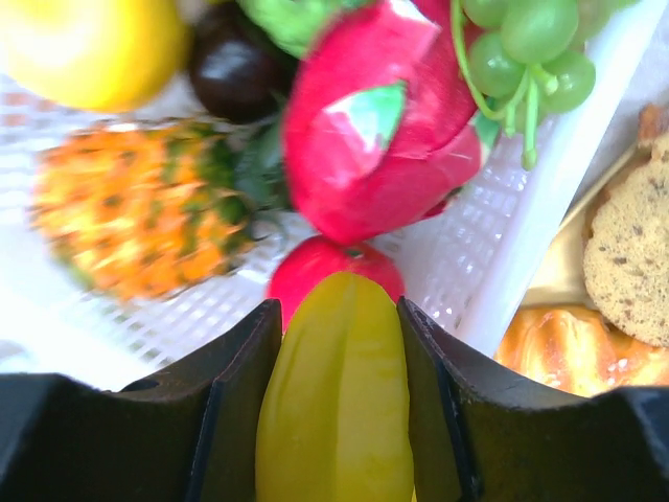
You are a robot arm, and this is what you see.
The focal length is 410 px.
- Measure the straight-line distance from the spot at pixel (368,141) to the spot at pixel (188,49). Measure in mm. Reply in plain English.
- Estimated: 111 mm.
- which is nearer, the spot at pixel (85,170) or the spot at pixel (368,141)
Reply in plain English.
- The spot at pixel (368,141), it seems.
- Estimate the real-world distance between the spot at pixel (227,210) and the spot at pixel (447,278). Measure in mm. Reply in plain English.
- Around 112 mm.
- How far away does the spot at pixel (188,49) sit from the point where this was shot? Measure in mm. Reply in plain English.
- Close to 194 mm.
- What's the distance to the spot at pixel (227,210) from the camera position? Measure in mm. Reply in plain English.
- Its depth is about 197 mm.
